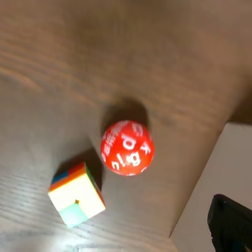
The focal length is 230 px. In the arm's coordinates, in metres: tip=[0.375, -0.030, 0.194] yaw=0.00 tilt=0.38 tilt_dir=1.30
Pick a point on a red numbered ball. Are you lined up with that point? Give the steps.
Red numbered ball: pixel (127, 146)
Where the gripper would land: (79, 138)
Offset right in the picture ≈ 0.049 m
Offset up in the picture ≈ 0.000 m
Picture right, in the arm's axes = (cos(yaw), sin(yaw)) = (cos(0.00), sin(0.00)) = (1.000, 0.000)
Picture up, in the arm's axes = (-sin(yaw), cos(yaw)) = (0.000, 1.000)
Move = offset right × picture right + offset up × picture up = 0.049 × (1.000, 0.000) + 0.000 × (0.000, 1.000) = (0.049, 0.000) m
Goal = tip + move = (0.375, -0.030) + (0.049, 0.000) = (0.424, -0.030) m
Length of the move = √(0.049² + 0.000²) = 0.049 m
Lined up (within 0.02 m)? 0.049 ≥ 0.02, so no
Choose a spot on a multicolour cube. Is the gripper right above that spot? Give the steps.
Multicolour cube: pixel (76, 194)
Where the gripper would land: (79, 138)
Offset right in the picture ≈ -0.005 m
Offset up in the picture ≈ -0.057 m
Picture right, in the arm's axes = (cos(yaw), sin(yaw)) = (cos(0.00), sin(0.00)) = (1.000, 0.000)
Picture up, in the arm's axes = (-sin(yaw), cos(yaw)) = (0.000, 1.000)
Move = offset right × picture right + offset up × picture up = -0.005 × (1.000, 0.000) + (-0.057) × (0.000, 1.000) = (-0.005, -0.057) m
Goal = tip + move = (0.375, -0.030) + (-0.005, -0.057) = (0.370, -0.087) m
Length of the move = √((-0.005)² + (-0.057)²) = 0.057 m
Lined up (within 0.02 m)? 0.057 ≥ 0.02, so no
